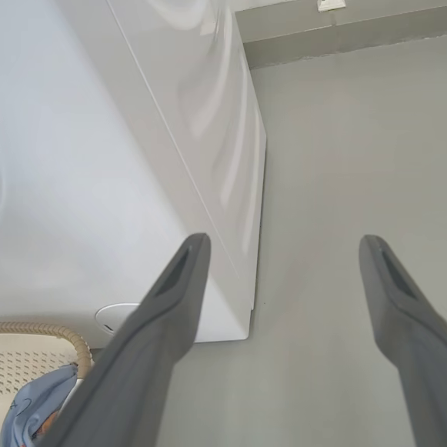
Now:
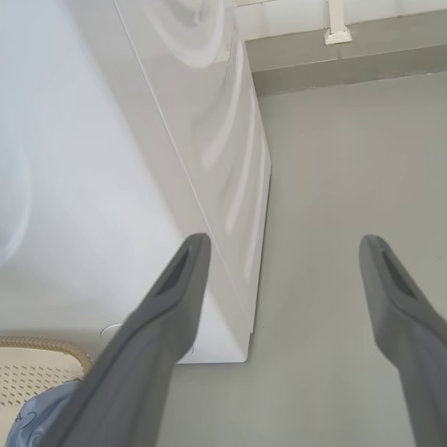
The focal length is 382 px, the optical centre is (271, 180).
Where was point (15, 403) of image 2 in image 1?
[13, 390]
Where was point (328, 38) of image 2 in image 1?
[321, 5]
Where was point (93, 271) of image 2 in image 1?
[81, 250]
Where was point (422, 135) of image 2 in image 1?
[422, 101]
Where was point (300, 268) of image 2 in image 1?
[300, 241]
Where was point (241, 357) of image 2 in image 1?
[243, 334]
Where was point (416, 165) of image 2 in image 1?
[417, 132]
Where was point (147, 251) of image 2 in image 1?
[136, 226]
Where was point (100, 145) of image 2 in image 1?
[74, 107]
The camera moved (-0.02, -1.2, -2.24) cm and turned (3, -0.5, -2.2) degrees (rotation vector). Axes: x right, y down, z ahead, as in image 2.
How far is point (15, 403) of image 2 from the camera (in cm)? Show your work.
Match in image 1: (13, 390)
Lens distortion: too large to triangulate
Depth ≈ 47.2 cm
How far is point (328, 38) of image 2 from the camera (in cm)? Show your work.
Match in image 1: (321, 5)
Lens distortion: small
With the camera's turn undone = (321, 5) rotated by (-3, 0.5, 2.2) degrees = (329, 30)
Parallax in y = 30 - 38 = -8 px, too small to triangulate
Depth ≈ 97.7 cm
